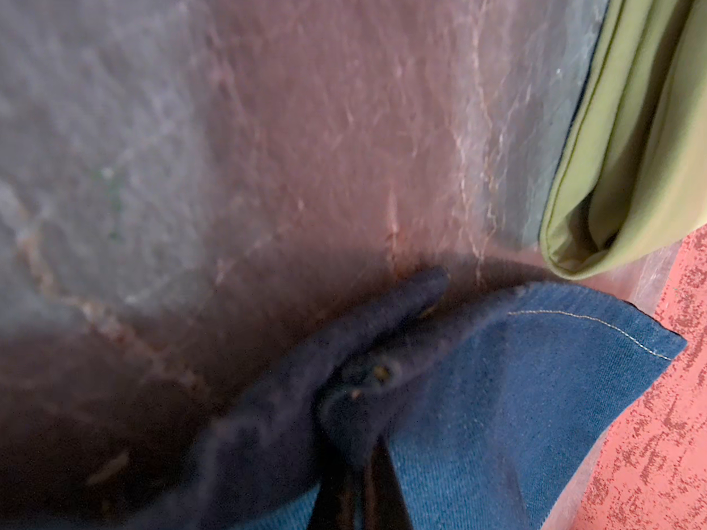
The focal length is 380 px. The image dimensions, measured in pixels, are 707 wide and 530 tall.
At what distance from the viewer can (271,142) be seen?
2.33 inches

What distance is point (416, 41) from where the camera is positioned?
68mm

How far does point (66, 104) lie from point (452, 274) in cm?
9.0

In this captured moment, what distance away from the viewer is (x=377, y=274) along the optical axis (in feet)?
0.287

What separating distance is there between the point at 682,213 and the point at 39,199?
159mm

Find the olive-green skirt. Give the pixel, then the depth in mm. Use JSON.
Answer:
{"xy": [701, 79], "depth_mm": 93}

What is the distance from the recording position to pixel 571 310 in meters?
0.162

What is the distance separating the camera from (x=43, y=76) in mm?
41

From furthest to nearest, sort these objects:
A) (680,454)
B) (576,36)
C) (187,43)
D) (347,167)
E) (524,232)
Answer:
(680,454), (524,232), (576,36), (347,167), (187,43)

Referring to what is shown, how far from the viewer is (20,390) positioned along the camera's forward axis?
5.2 cm

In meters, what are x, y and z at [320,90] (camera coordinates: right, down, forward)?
(-0.005, -0.027, 0.061)

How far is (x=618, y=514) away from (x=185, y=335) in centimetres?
60.7

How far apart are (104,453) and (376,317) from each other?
0.054m

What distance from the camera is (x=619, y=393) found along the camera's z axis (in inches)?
8.11

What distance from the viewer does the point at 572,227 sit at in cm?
12.7

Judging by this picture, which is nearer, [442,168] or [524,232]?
[442,168]

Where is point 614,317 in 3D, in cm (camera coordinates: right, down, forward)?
(12.3, 2.2, 18.0)

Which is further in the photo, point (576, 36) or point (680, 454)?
point (680, 454)
